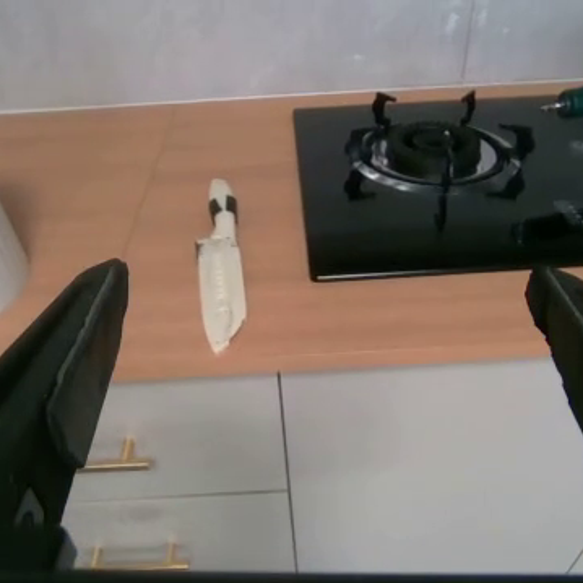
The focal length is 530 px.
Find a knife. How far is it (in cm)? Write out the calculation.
Pixel: (221, 281)
Edge pixels: (199, 267), (241, 264)
Size in pixels = √((241 - 199)² + (267 - 264)²) = 42 px
True size ≈ 3.9 cm
Distance from the camera = focal length × true size / size in pixels = 530 × 3.9 / 42 = 49.2 cm
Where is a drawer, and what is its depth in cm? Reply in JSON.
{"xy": [224, 533], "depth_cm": 64.8}
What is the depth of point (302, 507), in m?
0.609
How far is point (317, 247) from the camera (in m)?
0.520
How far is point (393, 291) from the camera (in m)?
0.471
